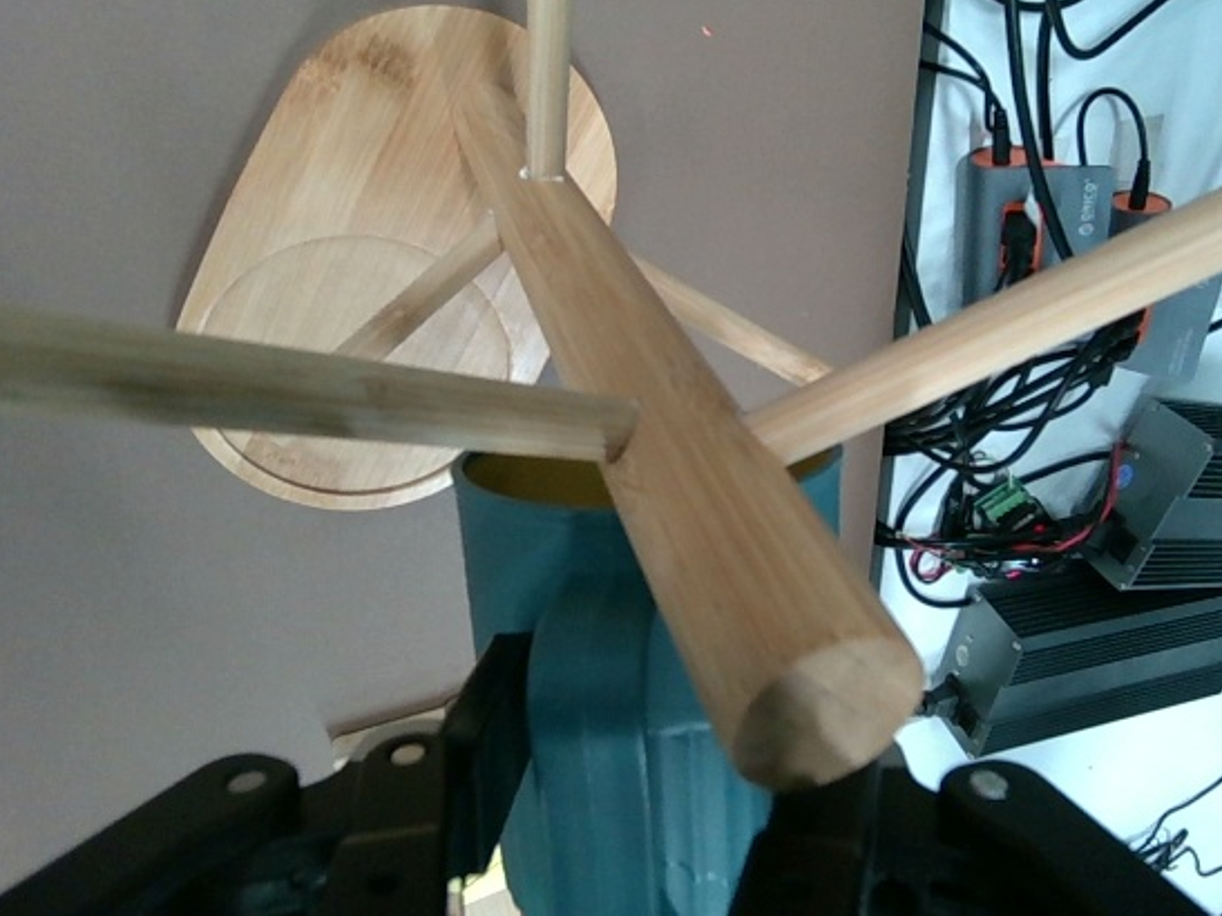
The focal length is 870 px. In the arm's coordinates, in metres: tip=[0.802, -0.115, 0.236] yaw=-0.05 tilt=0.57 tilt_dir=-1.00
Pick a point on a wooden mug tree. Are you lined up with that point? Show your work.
Wooden mug tree: at (807, 675)
Where the gripper would land: (642, 717)
Offset right in the image: about 0.005 m
Offset up in the image: about 0.065 m
Image right, in the arm's axes = (cos(yaw), sin(yaw)) = (cos(-0.05), sin(-0.05)) = (0.999, -0.050)
Image up, in the arm's axes = (-sin(yaw), cos(yaw)) = (0.050, 0.999)
Move = offset right * image right + offset up * image up = 0.005 * (0.999, -0.050) + 0.065 * (0.050, 0.999) = (0.008, 0.065) m
Target = tip + move = (0.802, -0.115) + (0.008, 0.065) = (0.810, -0.050) m
Distance to move = sqrt(0.008^2 + 0.065^2) = 0.065 m
Lined up (within 0.02 m)? 0.065 >= 0.02, so no
